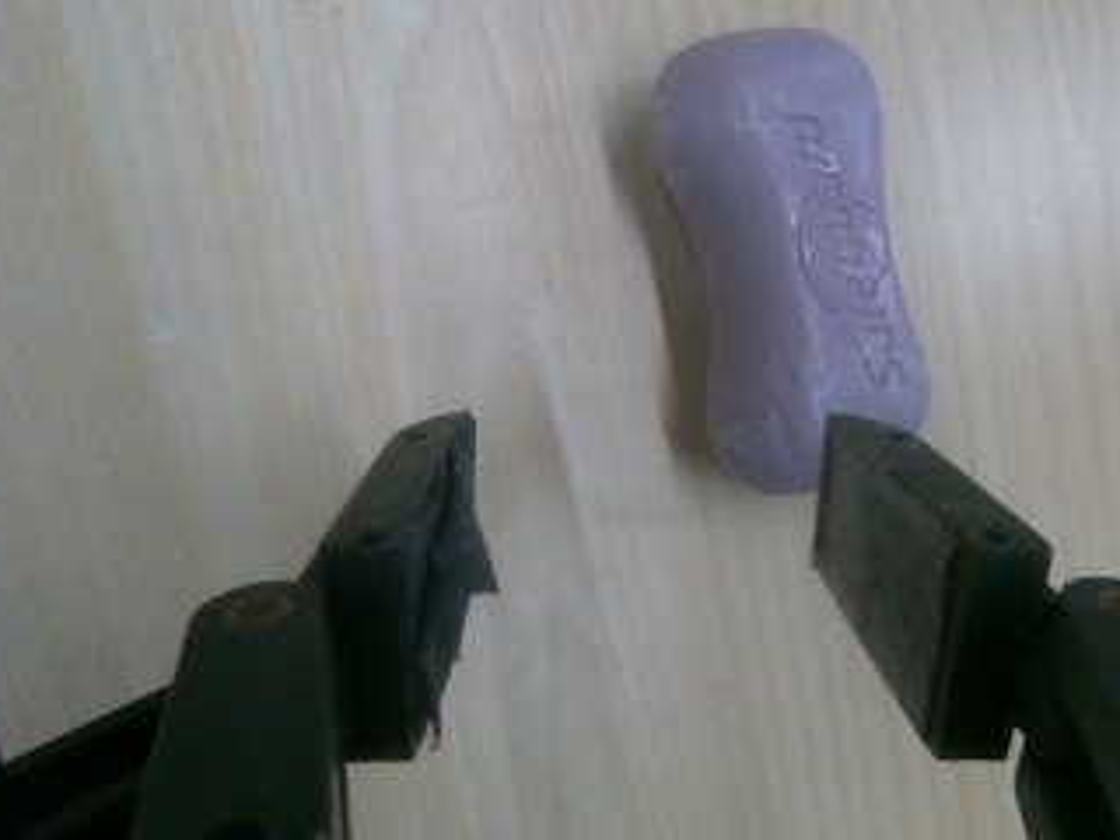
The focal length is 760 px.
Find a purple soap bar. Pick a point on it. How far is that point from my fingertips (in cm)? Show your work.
Where the fingertips would meet: pixel (640, 463), depth ≈ 11.2 cm
Purple soap bar: pixel (764, 96), depth ≈ 13.9 cm
Forward = object depth − fingertip depth = 13.9 − 11.2 = 2.7 cm
Right of the fingertips ≈ 2.5 cm
Down from the fingertips ≈ -6.6 cm
Distance = √(forward² + right² + down²) = √(2.7² + 2.5² + (-6.6)²) = 7.6 cm
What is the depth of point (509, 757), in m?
0.163
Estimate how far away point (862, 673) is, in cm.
19.6
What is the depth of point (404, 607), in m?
0.071
